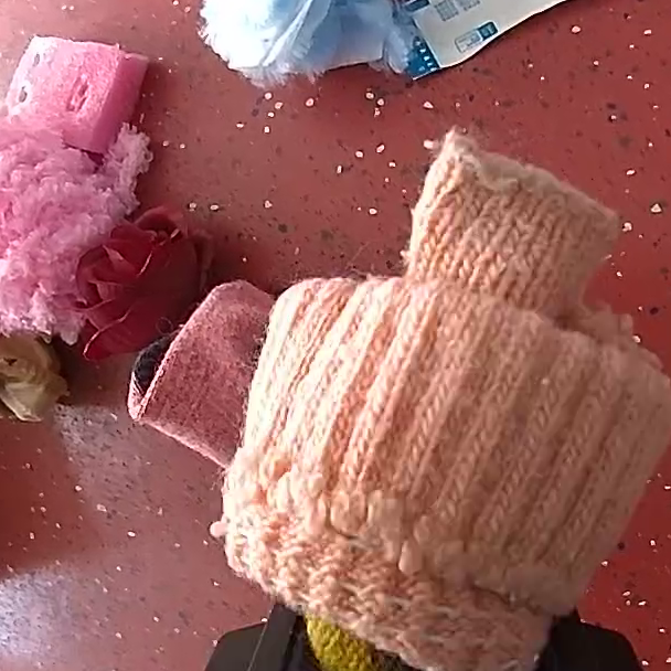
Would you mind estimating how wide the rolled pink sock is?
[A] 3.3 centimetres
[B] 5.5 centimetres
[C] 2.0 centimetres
[B] 5.5 centimetres

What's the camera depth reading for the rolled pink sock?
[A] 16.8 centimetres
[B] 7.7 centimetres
[B] 7.7 centimetres

